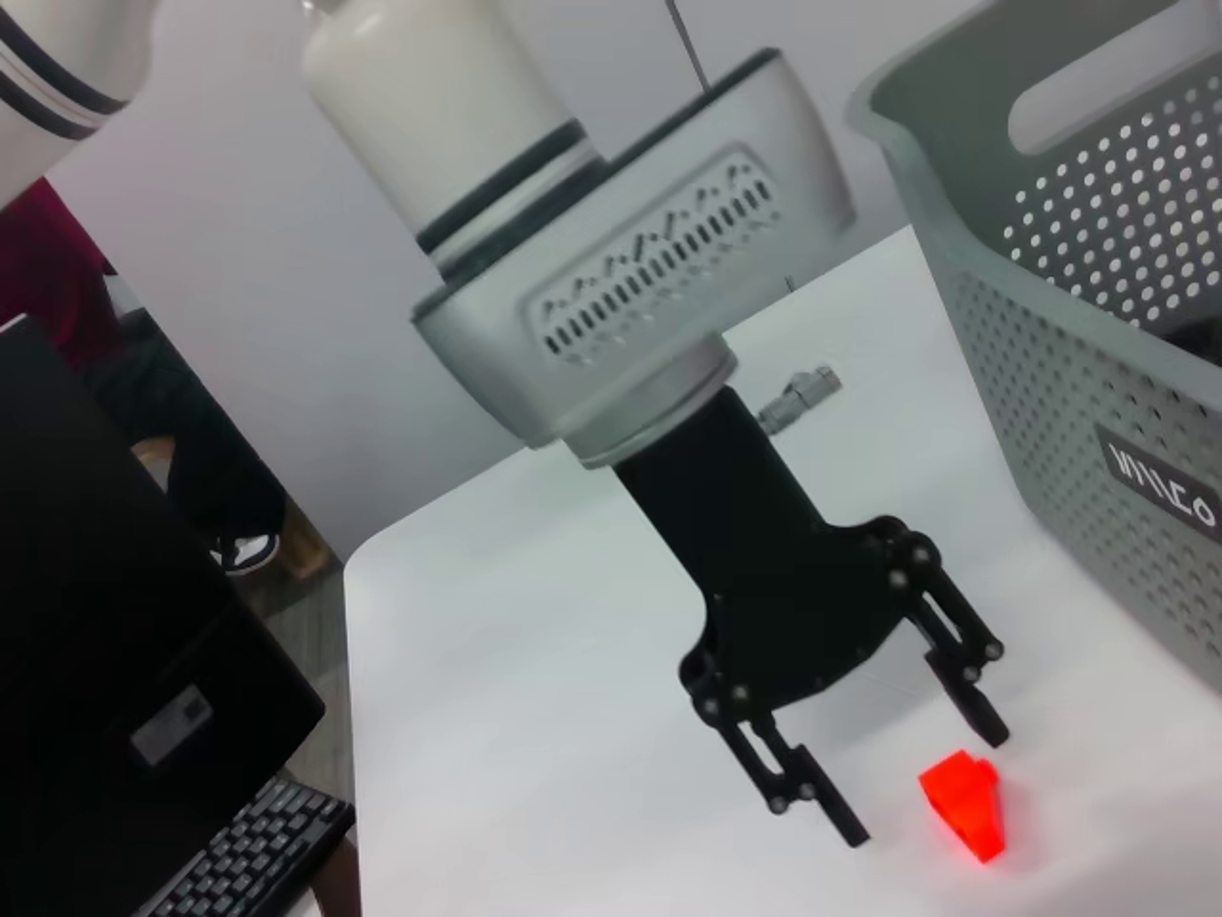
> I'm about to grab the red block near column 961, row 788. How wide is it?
19 mm.
